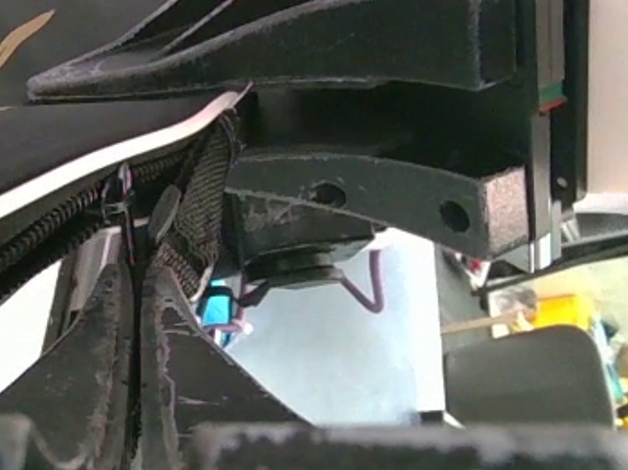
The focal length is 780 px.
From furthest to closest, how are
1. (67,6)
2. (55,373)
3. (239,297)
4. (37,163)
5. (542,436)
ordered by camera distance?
1. (239,297)
2. (67,6)
3. (37,163)
4. (55,373)
5. (542,436)

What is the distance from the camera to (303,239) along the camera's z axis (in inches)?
16.69

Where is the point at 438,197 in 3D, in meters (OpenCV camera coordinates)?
(0.026, -0.008, 0.178)

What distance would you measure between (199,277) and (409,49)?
0.065m

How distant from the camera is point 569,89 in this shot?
17.2cm

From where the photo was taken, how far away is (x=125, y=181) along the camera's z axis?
0.475 feet

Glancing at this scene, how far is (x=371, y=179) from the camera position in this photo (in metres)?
0.186

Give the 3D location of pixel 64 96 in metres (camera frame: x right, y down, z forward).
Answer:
(-0.063, -0.035, 0.189)

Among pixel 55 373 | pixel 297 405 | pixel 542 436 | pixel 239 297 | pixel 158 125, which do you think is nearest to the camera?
pixel 542 436

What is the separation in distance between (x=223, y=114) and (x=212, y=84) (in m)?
0.013

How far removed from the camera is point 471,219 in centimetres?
17.6

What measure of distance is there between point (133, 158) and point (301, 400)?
52.4 centimetres

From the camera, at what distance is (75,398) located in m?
0.081

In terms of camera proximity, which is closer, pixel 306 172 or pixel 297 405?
pixel 306 172

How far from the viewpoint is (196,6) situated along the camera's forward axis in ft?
0.699

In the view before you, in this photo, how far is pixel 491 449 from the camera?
0.120 ft

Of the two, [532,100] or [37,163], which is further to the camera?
[532,100]

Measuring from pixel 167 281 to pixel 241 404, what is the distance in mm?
51

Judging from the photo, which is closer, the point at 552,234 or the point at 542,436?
the point at 542,436

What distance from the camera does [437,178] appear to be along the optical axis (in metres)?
0.176

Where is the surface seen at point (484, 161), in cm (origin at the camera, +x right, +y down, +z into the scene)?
(3.5, -1.6, 17.5)

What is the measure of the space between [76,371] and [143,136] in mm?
74
